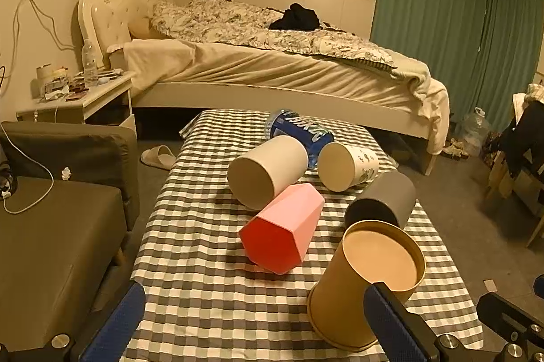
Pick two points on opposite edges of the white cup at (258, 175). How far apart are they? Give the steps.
Real span: about 11.6 cm
Edge pixels: (233, 195), (301, 143)
Span in the image = sqrt((301 - 233)^2 + (195 - 143)^2) = 86 px
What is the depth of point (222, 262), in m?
0.276
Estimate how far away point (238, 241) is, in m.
0.301
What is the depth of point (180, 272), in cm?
26.0
